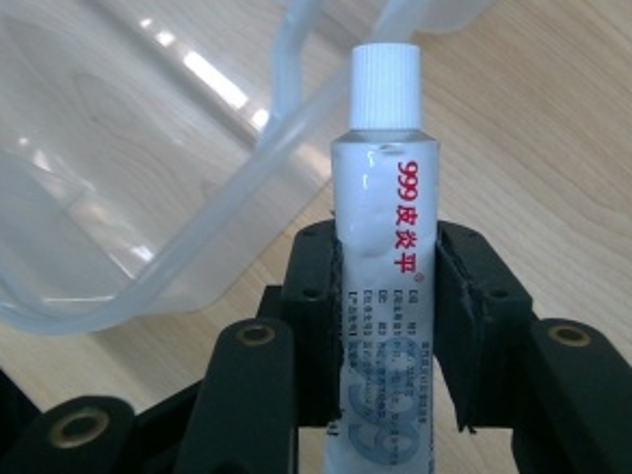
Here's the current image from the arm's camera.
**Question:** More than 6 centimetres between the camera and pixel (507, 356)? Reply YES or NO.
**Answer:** YES

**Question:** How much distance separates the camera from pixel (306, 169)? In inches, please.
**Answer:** Approx. 9.7 inches

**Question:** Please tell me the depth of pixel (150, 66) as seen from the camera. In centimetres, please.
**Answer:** Approx. 26.3 centimetres

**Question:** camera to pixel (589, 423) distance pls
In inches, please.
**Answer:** Approx. 2.0 inches

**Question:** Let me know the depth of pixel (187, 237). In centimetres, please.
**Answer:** Approx. 24.6 centimetres

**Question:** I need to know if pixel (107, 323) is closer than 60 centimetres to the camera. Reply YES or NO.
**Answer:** YES

